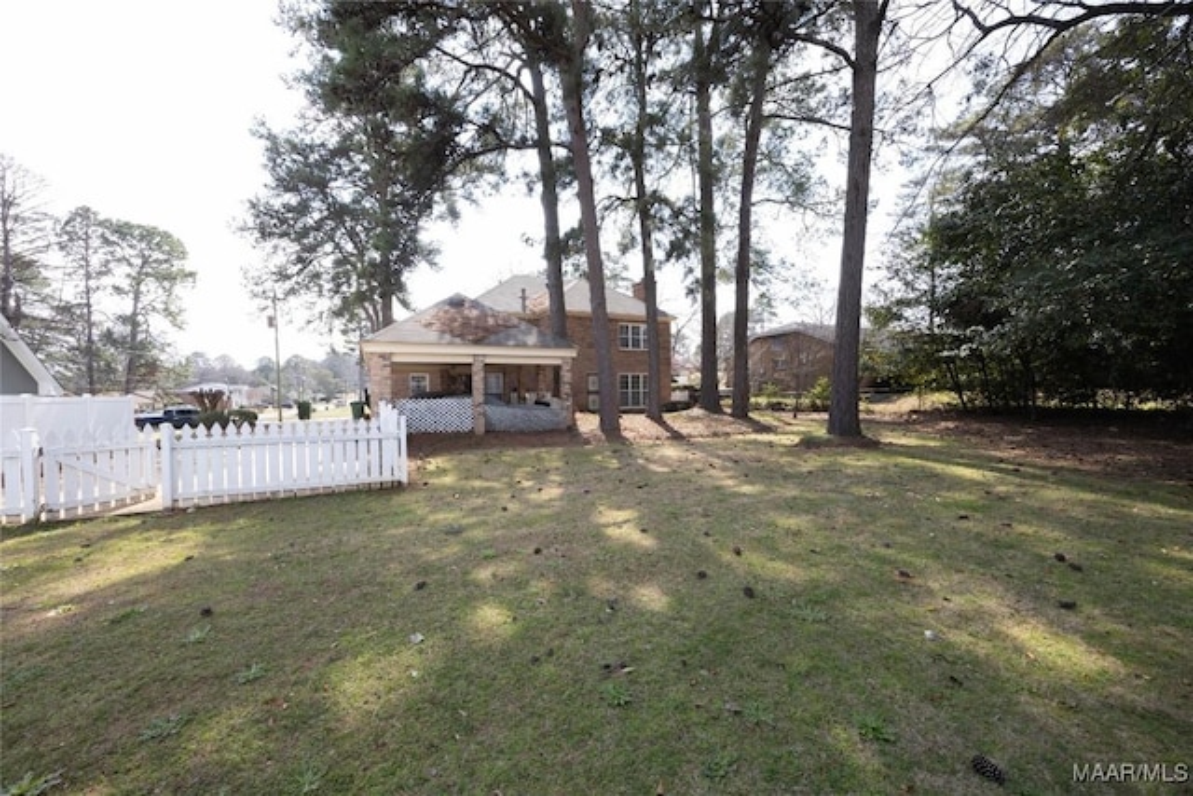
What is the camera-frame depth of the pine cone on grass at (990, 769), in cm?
204.4
